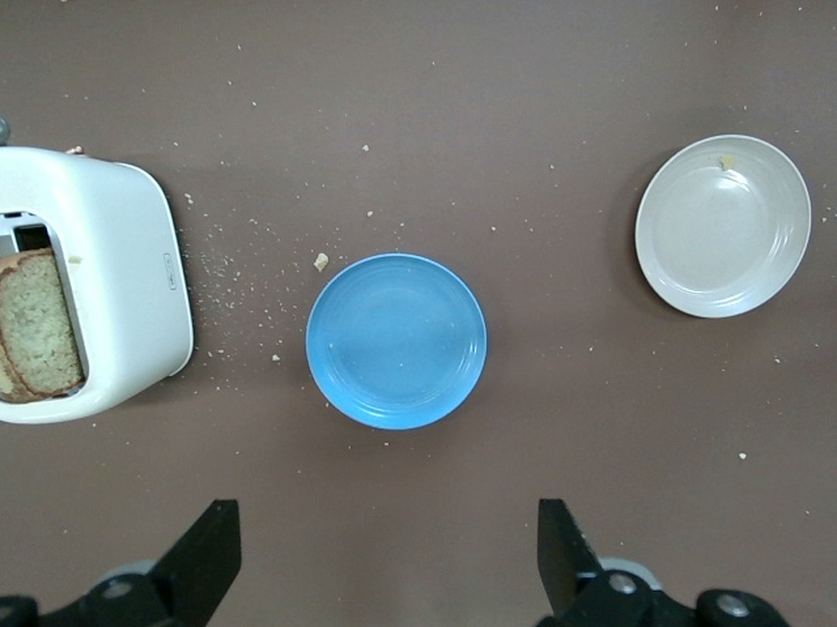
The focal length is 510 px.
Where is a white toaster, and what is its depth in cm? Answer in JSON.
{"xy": [102, 214], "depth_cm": 41.4}
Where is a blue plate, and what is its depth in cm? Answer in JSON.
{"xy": [396, 340], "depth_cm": 57.5}
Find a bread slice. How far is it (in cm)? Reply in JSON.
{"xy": [39, 352], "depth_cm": 40.4}
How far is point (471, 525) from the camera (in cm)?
62.7
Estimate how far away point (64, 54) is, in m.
0.514
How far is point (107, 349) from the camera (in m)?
0.414
